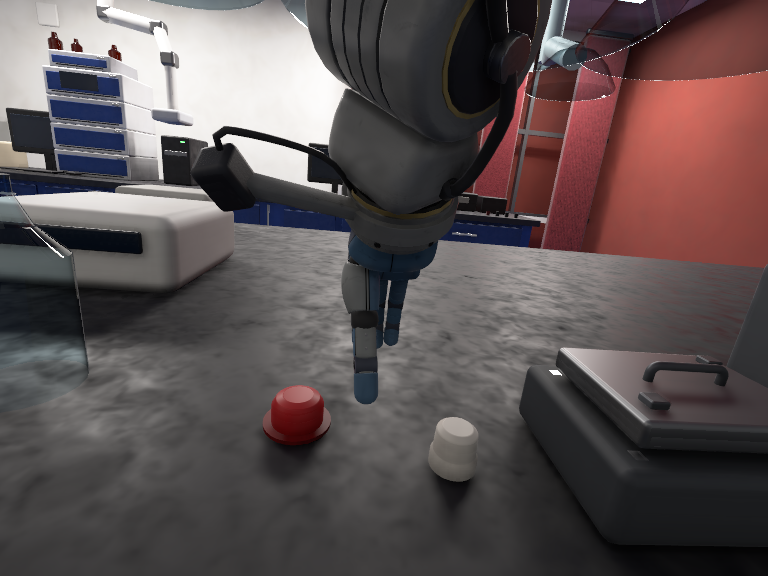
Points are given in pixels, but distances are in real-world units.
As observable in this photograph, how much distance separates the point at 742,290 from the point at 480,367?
1305 mm

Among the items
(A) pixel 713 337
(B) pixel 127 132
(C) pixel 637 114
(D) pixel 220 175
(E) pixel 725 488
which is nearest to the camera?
(D) pixel 220 175

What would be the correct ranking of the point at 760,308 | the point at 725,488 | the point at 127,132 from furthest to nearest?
the point at 127,132, the point at 760,308, the point at 725,488

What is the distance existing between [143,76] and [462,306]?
5.706 m

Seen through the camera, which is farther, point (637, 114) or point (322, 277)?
point (637, 114)

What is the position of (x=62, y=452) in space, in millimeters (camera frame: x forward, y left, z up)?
(320, 275, -141)

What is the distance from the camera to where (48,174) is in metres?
3.264

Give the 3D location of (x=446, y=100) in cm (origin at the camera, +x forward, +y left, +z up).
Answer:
(13.4, -2.2, 6.7)

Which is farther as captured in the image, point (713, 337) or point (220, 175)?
point (713, 337)

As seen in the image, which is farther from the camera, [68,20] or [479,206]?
[68,20]

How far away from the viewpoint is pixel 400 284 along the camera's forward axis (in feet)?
0.993

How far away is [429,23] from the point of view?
111mm

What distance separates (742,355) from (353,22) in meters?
0.678

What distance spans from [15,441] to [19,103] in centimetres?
658.2

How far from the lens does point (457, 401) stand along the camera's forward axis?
1.488 feet

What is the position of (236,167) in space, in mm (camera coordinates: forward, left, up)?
(161, 64, 52)

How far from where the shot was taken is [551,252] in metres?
1.699

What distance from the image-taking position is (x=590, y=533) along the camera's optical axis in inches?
11.51

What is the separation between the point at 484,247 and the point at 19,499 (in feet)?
5.211

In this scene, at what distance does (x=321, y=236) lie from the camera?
152.7 cm

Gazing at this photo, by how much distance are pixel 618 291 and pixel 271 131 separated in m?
4.914

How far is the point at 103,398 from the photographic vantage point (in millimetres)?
395

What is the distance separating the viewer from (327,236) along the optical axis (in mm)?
1541
